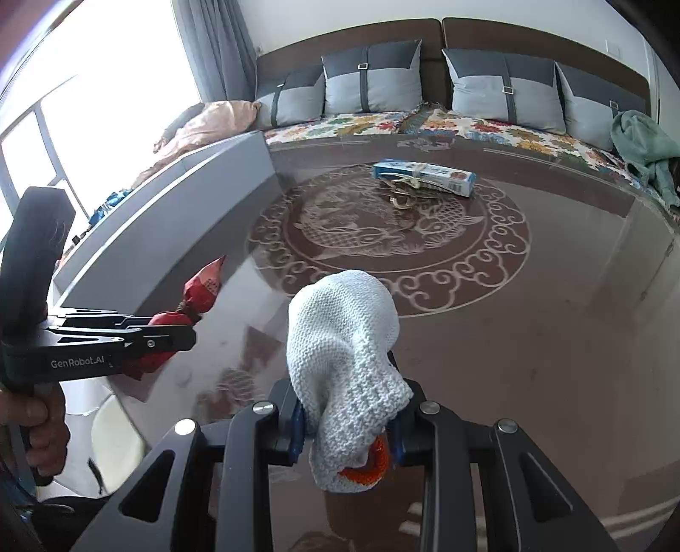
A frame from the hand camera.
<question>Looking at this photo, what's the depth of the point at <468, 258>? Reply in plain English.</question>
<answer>Approximately 23 cm.</answer>
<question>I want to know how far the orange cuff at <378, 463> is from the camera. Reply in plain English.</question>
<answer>About 9 cm from the camera.</answer>
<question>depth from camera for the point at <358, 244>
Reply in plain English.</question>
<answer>The depth is 27 cm.</answer>
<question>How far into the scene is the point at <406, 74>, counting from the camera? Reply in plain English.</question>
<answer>Somewhere near 93 cm.</answer>
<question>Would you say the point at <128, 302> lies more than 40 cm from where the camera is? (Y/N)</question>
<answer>N</answer>
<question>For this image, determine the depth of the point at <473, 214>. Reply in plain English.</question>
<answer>Maybe 27 cm.</answer>
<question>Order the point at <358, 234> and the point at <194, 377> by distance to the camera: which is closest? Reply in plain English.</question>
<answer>Pretty sure it's the point at <194, 377>.</answer>
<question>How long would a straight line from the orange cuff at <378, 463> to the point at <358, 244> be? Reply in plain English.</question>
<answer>Approximately 22 cm.</answer>
